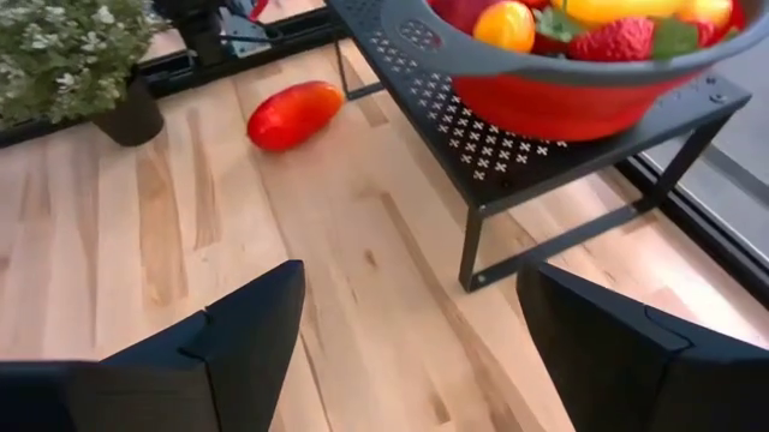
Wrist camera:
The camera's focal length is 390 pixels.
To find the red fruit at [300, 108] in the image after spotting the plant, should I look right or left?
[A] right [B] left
A

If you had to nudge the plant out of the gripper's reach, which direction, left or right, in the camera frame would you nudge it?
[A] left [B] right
A

